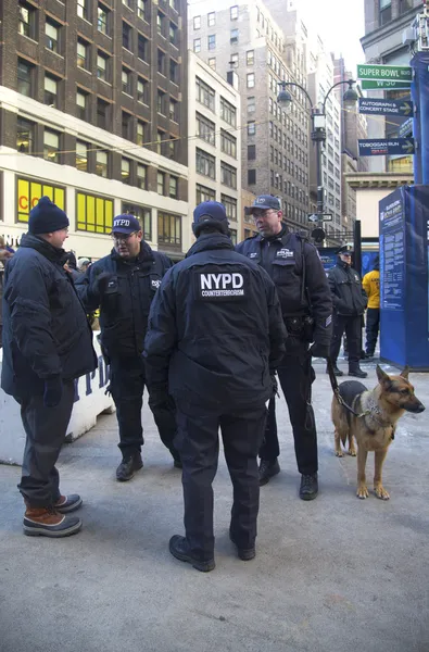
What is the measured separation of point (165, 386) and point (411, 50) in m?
10.7

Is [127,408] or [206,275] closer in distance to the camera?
[206,275]

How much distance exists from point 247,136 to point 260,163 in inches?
154

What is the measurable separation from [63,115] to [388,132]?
59.7 ft

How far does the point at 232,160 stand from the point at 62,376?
2089 inches

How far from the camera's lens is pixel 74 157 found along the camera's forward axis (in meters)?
29.1

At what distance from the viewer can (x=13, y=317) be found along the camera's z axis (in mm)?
2936

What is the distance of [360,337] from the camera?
8352 mm

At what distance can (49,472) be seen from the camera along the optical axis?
127 inches

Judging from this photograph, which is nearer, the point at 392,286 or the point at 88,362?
the point at 88,362

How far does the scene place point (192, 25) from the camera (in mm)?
71500

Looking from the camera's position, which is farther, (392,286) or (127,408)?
(392,286)

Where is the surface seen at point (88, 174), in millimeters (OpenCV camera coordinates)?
(-7443, -8950, 30297)

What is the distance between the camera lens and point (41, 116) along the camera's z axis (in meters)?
26.9

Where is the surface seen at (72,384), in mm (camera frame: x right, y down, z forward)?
(-935, 382, 3371)

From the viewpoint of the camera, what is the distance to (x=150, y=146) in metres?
37.0

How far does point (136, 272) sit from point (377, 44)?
3498 cm

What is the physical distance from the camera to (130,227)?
13.2ft

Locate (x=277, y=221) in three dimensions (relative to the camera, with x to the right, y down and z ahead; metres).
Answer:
(0.47, -0.78, 3.80)

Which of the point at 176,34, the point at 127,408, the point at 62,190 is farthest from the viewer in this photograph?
the point at 176,34

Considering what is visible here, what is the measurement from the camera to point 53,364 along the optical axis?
2945mm

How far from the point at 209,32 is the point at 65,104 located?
2002 inches

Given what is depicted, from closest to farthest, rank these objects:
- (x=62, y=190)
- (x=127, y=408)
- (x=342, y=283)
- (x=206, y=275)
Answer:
(x=206, y=275), (x=127, y=408), (x=342, y=283), (x=62, y=190)
